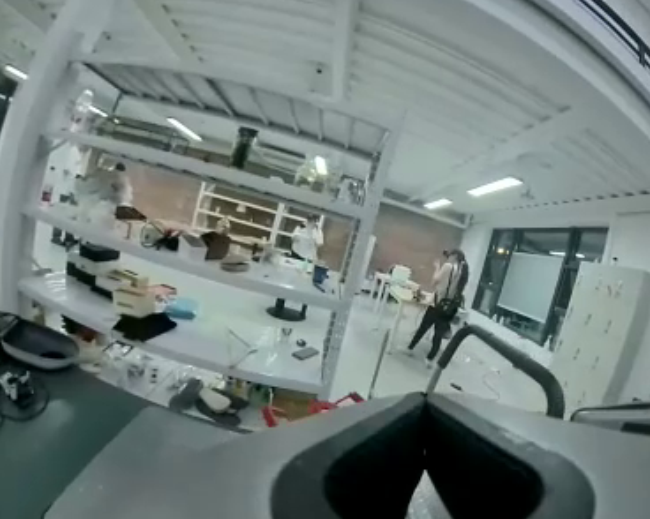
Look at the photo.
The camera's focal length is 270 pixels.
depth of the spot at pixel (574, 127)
139.0 centimetres.
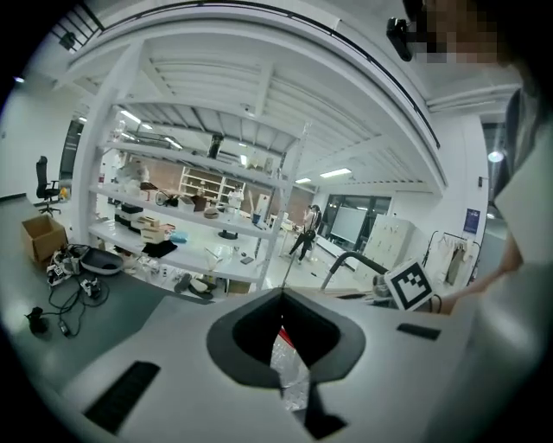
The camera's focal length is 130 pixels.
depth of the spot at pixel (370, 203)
389.7 centimetres.
